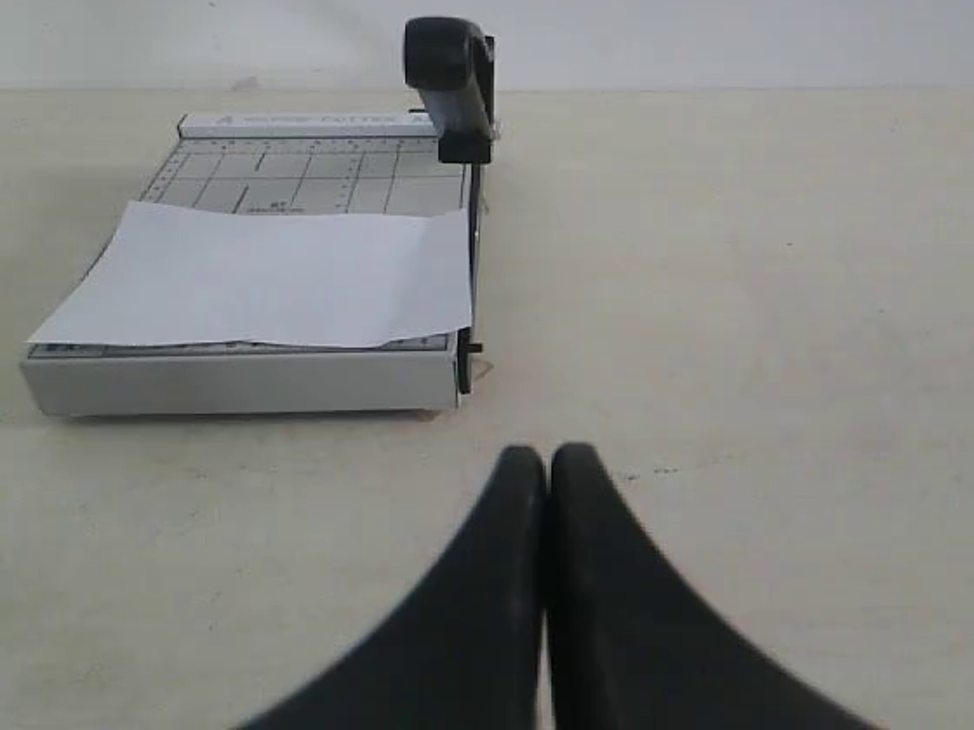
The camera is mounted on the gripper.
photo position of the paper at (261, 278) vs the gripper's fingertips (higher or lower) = Higher.
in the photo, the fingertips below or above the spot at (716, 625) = Above.
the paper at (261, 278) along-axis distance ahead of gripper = 27.6 centimetres.
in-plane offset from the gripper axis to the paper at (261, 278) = Left by 13.1 centimetres, down by 6.7 centimetres.
